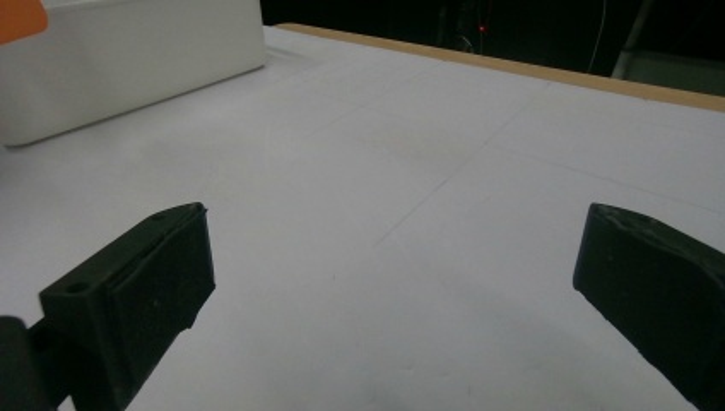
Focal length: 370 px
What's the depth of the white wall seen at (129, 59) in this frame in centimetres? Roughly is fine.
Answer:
33cm
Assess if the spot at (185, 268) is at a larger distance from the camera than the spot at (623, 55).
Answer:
No
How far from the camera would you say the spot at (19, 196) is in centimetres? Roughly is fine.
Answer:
25cm
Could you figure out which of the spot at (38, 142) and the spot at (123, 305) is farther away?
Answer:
The spot at (38, 142)
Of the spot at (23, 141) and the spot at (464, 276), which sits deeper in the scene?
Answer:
The spot at (23, 141)
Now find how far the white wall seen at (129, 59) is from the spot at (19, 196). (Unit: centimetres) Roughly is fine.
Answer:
15cm
